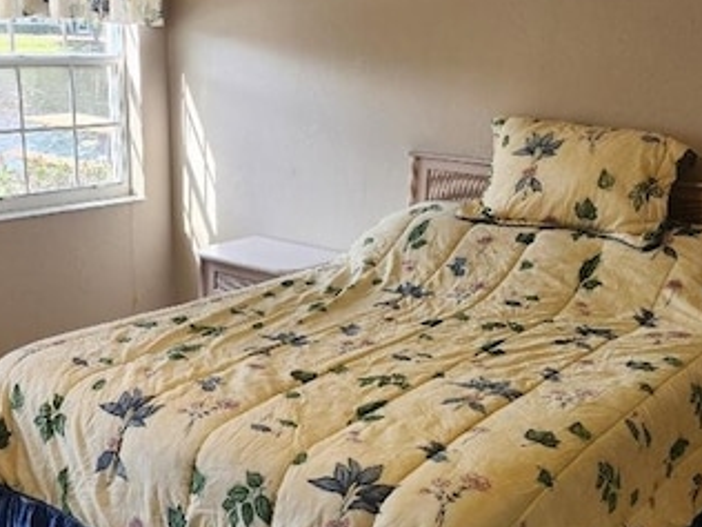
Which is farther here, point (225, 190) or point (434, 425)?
point (225, 190)

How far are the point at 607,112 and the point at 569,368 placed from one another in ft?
3.91

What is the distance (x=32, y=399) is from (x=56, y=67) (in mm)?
2187

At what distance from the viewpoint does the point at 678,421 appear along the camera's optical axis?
2223 mm

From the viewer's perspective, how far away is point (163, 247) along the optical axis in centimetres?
453

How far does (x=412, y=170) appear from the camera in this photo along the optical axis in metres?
3.65

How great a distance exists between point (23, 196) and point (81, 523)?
2.19 metres

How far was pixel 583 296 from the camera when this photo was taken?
284cm

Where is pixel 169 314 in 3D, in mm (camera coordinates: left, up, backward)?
(508, -145, -2627)

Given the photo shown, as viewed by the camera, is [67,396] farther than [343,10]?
No

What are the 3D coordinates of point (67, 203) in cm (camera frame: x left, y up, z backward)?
(123, 26, -410)

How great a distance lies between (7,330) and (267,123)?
1.39 m

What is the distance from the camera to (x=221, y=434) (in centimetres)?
188

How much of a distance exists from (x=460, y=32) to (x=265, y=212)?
1.18 metres

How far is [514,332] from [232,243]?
175cm

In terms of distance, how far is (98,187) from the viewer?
4247 mm

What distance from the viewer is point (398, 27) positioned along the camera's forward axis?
3.63 metres

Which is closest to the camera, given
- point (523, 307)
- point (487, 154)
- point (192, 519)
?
point (192, 519)

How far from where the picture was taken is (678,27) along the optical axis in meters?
3.03

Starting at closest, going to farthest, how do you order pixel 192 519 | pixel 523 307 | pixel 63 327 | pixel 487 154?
pixel 192 519, pixel 523 307, pixel 487 154, pixel 63 327

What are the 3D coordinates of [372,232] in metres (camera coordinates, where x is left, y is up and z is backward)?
(-0.07, 0.10, -3.28)

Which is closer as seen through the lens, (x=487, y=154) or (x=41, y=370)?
(x=41, y=370)

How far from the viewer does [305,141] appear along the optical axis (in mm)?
3956
